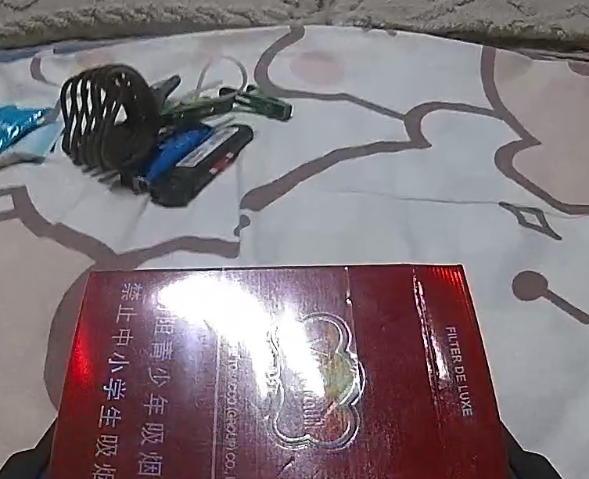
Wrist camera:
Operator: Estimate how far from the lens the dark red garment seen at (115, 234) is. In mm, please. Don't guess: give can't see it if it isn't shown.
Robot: can't see it
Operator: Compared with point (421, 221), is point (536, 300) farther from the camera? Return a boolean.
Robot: False
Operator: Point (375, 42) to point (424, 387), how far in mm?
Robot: Around 344 mm.
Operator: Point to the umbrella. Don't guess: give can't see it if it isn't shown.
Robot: can't see it
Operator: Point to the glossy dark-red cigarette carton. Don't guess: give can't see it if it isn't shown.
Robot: (276, 392)
